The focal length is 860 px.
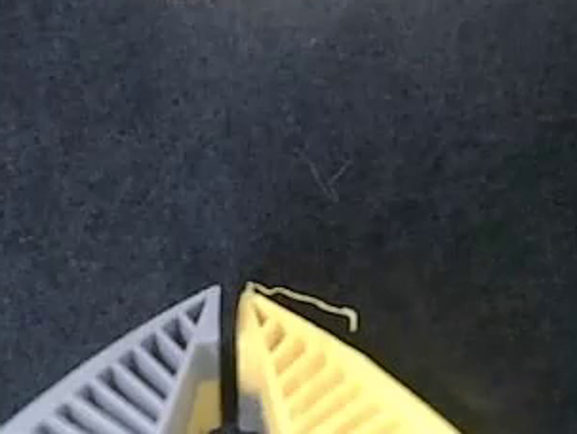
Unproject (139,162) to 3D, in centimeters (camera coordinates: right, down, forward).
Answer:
(-2.3, -0.8, 13.3)

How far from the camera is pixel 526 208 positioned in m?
0.127

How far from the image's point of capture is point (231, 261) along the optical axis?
0.432 ft

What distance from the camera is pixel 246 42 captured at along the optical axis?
0.131 m

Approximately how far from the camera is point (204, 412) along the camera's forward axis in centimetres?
11.5

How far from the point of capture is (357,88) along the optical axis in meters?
0.130

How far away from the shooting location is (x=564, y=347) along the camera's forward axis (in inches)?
4.98

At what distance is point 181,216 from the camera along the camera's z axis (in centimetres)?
13.2

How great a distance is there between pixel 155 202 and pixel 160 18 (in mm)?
29

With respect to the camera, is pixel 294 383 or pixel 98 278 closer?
pixel 294 383

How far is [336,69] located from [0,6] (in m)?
0.054

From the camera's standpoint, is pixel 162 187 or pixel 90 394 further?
pixel 162 187

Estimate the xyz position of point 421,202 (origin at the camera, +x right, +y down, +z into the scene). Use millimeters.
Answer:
(20, -2, 129)

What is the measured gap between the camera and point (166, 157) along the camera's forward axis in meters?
0.133

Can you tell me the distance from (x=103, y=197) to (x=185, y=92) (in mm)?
21

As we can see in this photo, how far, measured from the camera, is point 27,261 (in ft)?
0.443

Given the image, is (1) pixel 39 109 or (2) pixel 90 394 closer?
(2) pixel 90 394

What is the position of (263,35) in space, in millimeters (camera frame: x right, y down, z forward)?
(-4, -28, 131)

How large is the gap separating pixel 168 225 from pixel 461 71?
5.0cm

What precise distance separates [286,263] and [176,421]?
0.113 ft

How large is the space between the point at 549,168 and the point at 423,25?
2.8 cm
